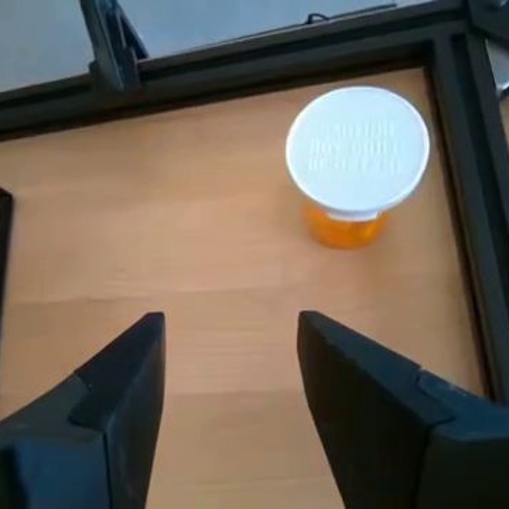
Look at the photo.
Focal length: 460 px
Q1. Could you tell me whether the white cap at pixel (357, 140) would fit into a gap 9.8 cm wide? (Y/N)
A1. Y

Q2. Need depth of the white cap at pixel (357, 140) from the camera. Measure in cm.
A2. Around 15 cm.

